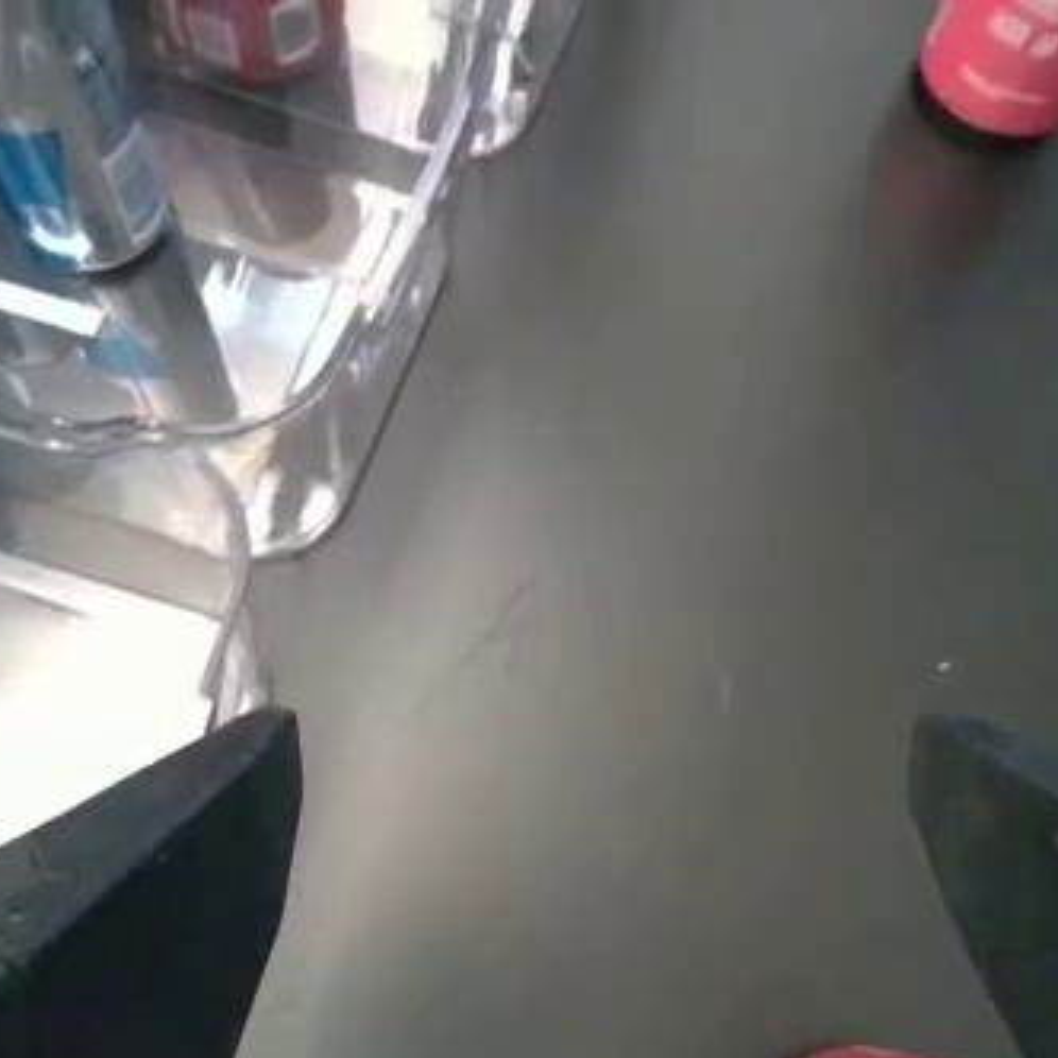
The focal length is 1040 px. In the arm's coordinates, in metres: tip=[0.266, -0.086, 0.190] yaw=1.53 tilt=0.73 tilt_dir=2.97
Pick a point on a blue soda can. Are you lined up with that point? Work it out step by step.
Blue soda can: at (23, 52)
Spot straight below the gripper: (479, 902)
Offset right in the image ~ -0.127 m
Offset up in the image ~ 0.203 m
Image right, in the arm's axes = (cos(yaw), sin(yaw)) = (cos(1.53), sin(1.53)) = (0.041, 0.999)
Image up, in the arm's axes = (-sin(yaw), cos(yaw)) = (-0.999, 0.041)
Move = offset right * image right + offset up * image up = -0.127 * (0.041, 0.999) + 0.203 * (-0.999, 0.041) = (-0.208, -0.119) m
Target = tip + move = (0.266, -0.086) + (-0.208, -0.119) = (0.058, -0.205) m
Distance to move = sqrt((-0.208)**2 + (-0.119)**2) = 0.240 m
Lined up (within 0.02 m)? 0.240 >= 0.02, so no
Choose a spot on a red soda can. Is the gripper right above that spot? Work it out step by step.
Red soda can: at (1014, 52)
Spot straight below the gripper: (479, 902)
Offset right in the image ~ 0.181 m
Offset up in the image ~ 0.285 m
Image right, in the arm's axes = (cos(yaw), sin(yaw)) = (cos(1.53), sin(1.53)) = (0.041, 0.999)
Image up, in the arm's axes = (-sin(yaw), cos(yaw)) = (-0.999, 0.041)
Move = offset right * image right + offset up * image up = 0.181 * (0.041, 0.999) + 0.285 * (-0.999, 0.041) = (-0.277, 0.193) m
Target = tip + move = (0.266, -0.086) + (-0.277, 0.193) = (-0.011, 0.107) m
Distance to move = sqrt((-0.277)**2 + 0.193**2) = 0.338 m
Lined up (within 0.02 m)? 0.338 >= 0.02, so no
